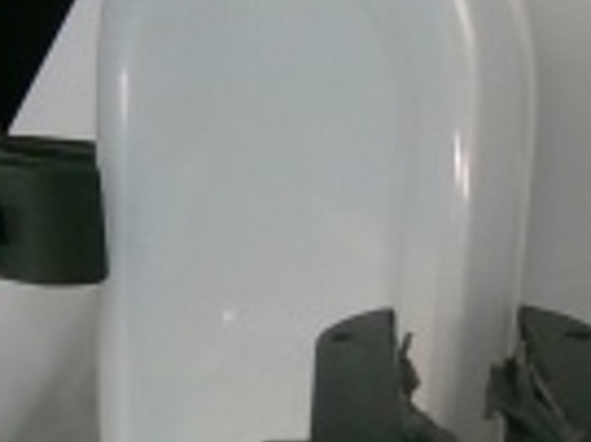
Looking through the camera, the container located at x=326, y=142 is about 0.132 m away.
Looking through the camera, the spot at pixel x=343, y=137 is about 0.126 m away.
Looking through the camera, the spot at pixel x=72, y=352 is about 0.365 m away.
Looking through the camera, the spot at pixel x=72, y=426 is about 0.341 m away.
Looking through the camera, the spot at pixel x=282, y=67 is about 0.142 m away.
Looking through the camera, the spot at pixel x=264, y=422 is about 0.163 m away.
